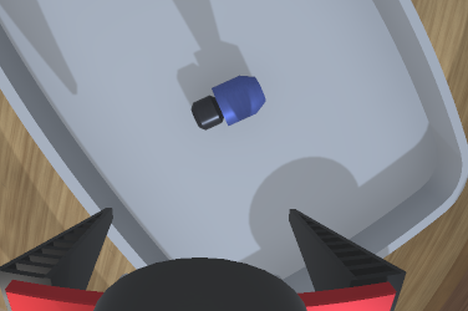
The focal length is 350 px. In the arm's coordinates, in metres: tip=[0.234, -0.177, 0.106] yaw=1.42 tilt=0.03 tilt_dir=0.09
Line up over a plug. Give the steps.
Plug: at (229, 102)
Where the gripper would land: (200, 178)
Gap right in the picture ≈ 0.014 m
Gap up in the picture ≈ 0.048 m
Picture right, in the arm's axes = (cos(yaw), sin(yaw)) = (cos(1.42), sin(1.42)) = (0.150, 0.989)
Picture up, in the arm's axes = (-sin(yaw), cos(yaw)) = (-0.989, 0.150)
Move = gap right × picture right + gap up × picture up = 0.014 × (0.150, 0.989) + 0.048 × (-0.989, 0.150) = (-0.045, 0.021) m
Target = tip + move = (0.234, -0.177) + (-0.045, 0.021) = (0.189, -0.156) m
Length of the move = √((-0.045)² + 0.021²) = 0.050 m
Already lined up (within 0.02 m)? 0.050 ≥ 0.02, so no
